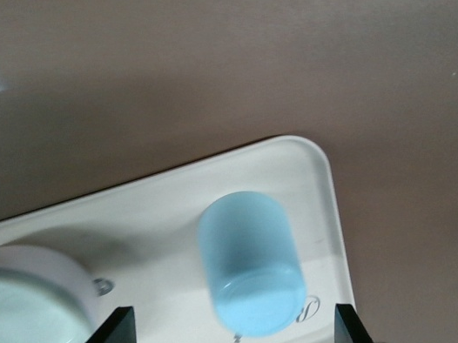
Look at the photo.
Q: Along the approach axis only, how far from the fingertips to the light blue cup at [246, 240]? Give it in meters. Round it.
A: The light blue cup at [246, 240]: 0.05 m.
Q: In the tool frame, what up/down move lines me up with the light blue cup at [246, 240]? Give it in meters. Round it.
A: It's 0.02 m up in the gripper's frame.
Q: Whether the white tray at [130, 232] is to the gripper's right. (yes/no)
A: no
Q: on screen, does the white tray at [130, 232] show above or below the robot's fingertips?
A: The white tray at [130, 232] appears above the robot's fingertips in the photo.
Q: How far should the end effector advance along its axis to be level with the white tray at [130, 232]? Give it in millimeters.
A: About 96 mm, forward only.
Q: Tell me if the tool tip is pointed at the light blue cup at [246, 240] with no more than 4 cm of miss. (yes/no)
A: yes
